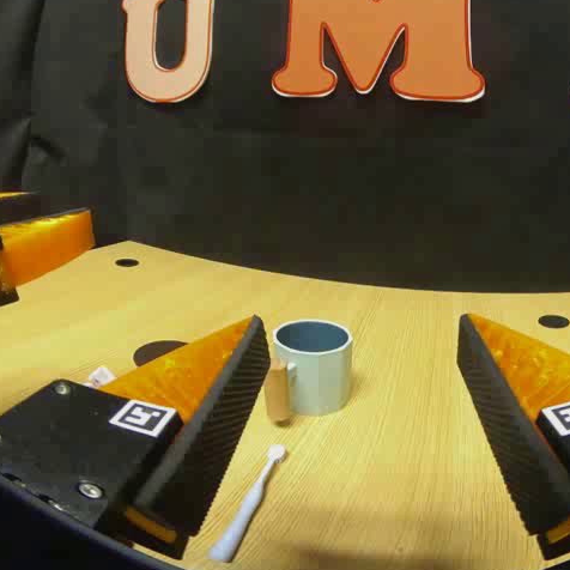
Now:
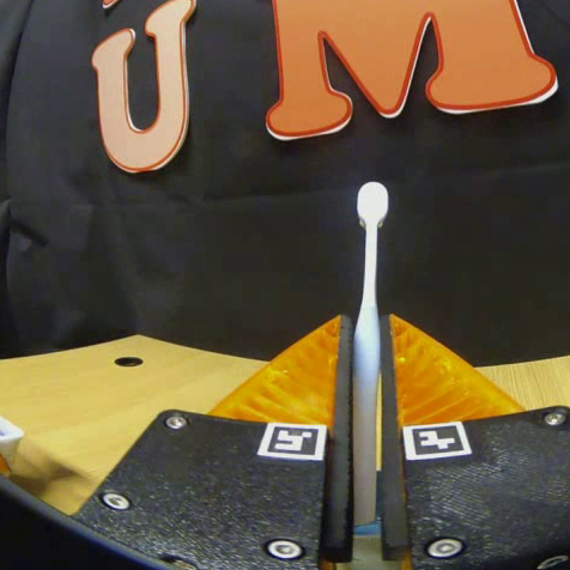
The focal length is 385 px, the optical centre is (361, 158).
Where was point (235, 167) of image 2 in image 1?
[240, 107]
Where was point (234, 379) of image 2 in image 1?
[213, 273]
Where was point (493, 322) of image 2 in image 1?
[411, 255]
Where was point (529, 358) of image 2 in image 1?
[437, 288]
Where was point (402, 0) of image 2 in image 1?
[387, 10]
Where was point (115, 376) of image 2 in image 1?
[113, 277]
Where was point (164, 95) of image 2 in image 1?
[190, 45]
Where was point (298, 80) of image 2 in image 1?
[300, 55]
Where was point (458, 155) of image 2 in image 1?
[403, 126]
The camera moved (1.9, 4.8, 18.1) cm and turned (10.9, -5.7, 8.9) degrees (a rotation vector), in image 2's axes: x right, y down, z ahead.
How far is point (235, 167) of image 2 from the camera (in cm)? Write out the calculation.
In image 1: (240, 107)
Lens distortion: too large to triangulate
Depth by eye ≈ 50.3 cm
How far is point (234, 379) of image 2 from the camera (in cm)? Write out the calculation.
In image 1: (213, 273)
Lens distortion: too large to triangulate
Depth by eye ≈ 45.4 cm
